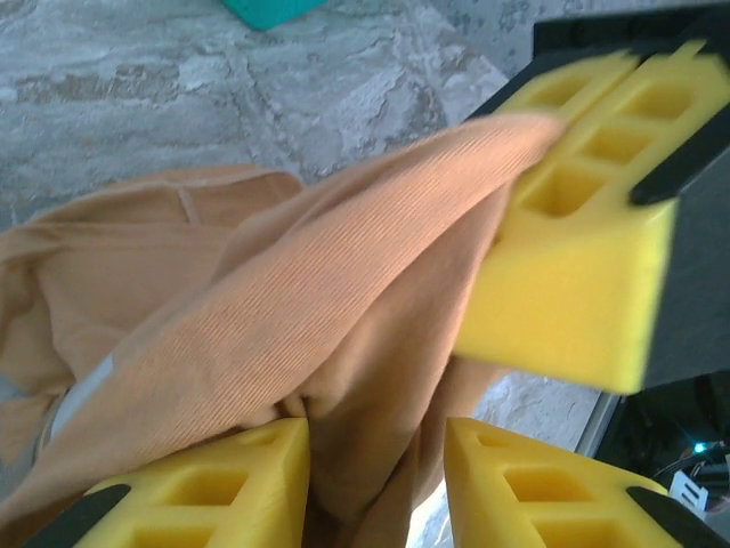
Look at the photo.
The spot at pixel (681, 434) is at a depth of 15 in.
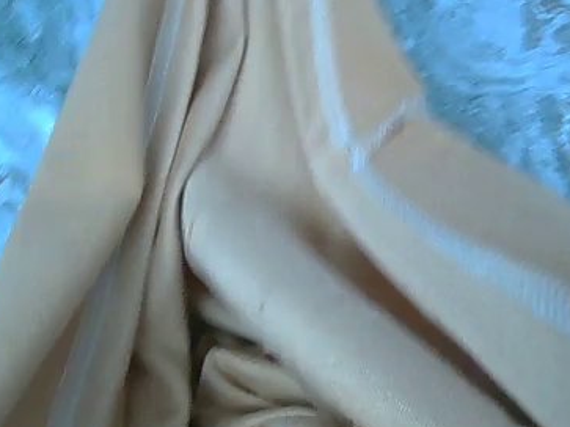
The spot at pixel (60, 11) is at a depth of 14 in.
